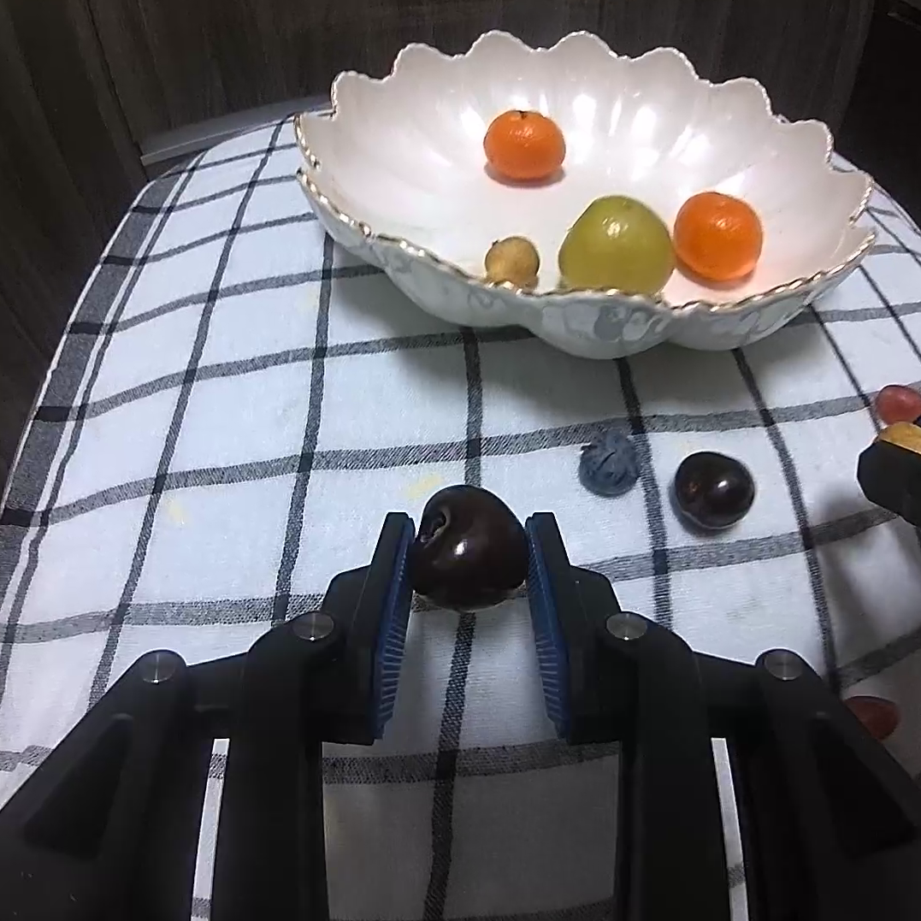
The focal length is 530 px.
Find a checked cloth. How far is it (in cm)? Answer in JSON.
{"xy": [244, 398], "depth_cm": 20.2}
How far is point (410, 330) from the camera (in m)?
0.222
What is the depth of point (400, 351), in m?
0.215
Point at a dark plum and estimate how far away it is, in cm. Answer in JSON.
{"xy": [467, 556], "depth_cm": 10.5}
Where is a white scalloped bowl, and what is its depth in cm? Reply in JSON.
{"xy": [396, 178], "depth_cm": 26.9}
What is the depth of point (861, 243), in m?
0.155
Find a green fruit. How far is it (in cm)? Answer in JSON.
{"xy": [619, 244], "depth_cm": 18.7}
